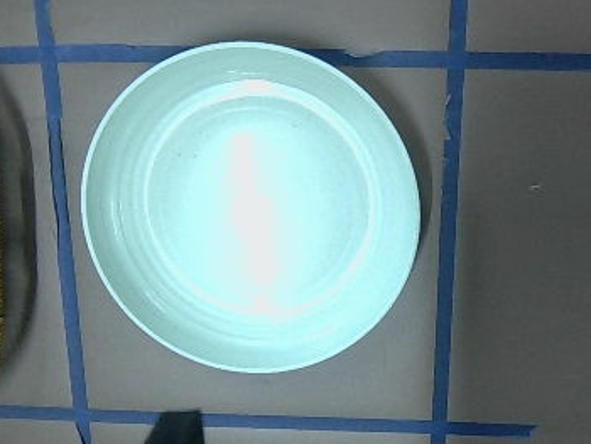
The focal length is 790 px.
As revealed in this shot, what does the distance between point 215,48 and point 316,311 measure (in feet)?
0.55

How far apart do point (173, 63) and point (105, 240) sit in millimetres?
115

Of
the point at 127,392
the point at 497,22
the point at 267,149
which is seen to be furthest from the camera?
the point at 127,392

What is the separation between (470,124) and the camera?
0.45m

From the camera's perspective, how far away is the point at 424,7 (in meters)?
0.44

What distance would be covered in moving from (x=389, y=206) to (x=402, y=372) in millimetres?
113

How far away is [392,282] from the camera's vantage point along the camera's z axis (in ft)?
1.53

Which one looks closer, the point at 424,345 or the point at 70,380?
the point at 424,345

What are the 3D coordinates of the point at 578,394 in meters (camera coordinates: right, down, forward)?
(0.180, 0.110, 0.487)

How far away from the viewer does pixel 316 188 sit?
471mm

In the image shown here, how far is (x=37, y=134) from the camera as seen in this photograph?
495mm

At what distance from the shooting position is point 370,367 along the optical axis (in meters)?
0.50

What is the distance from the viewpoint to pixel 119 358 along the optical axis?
1.728 ft

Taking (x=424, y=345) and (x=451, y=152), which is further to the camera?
(x=424, y=345)

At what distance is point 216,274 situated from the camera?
0.49 m

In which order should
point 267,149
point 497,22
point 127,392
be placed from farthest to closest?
point 127,392, point 267,149, point 497,22

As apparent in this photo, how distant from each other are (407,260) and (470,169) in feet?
0.21

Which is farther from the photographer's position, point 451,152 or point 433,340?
point 433,340

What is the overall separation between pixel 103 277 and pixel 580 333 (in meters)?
0.29

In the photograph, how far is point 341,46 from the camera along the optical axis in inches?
17.86

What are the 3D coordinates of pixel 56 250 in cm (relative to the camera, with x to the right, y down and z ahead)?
(-14.8, 1.8, 51.3)

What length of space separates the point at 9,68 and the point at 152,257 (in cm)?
13.8

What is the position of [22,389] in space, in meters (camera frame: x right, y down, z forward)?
(-0.179, 0.111, 0.543)
